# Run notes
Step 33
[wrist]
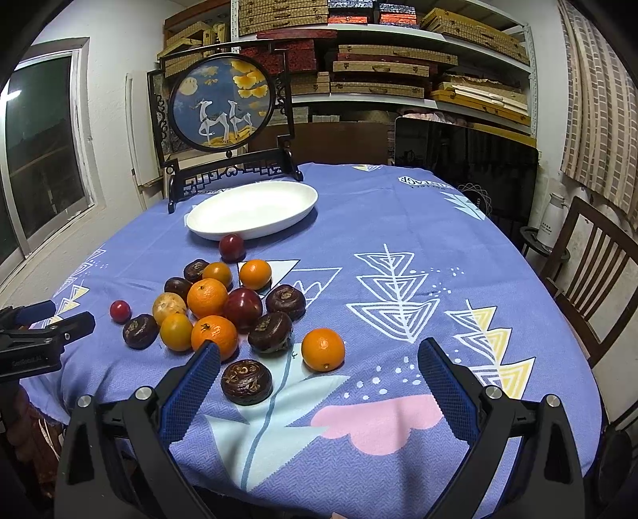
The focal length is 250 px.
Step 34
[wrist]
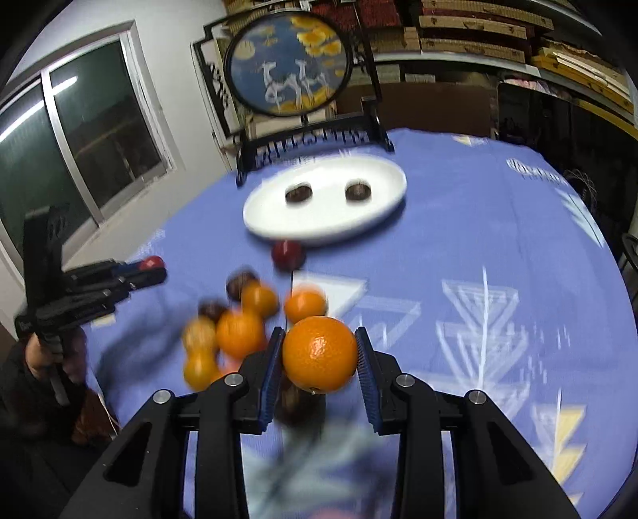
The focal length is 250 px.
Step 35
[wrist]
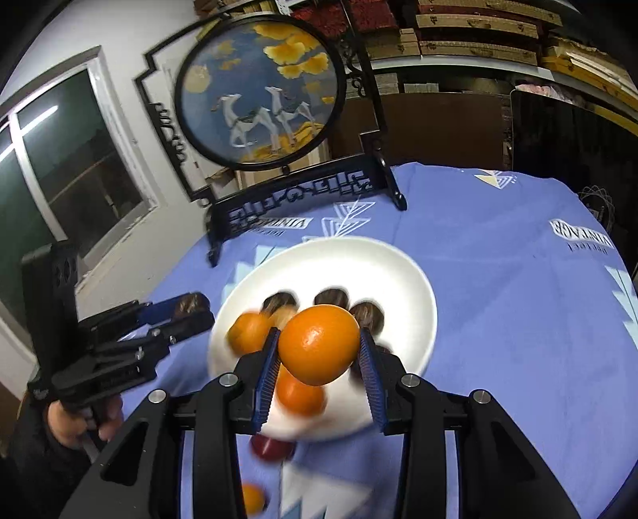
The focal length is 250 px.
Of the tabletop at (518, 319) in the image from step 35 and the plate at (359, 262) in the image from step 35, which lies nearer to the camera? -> The tabletop
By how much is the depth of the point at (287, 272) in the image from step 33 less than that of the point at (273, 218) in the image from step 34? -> 64 mm
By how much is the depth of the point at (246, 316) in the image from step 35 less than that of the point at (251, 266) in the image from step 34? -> 81 mm
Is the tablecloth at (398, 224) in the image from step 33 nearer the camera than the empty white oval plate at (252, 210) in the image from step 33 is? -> Yes
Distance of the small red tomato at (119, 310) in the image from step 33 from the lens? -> 231 mm
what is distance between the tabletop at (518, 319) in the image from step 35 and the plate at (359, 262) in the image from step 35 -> 215 mm
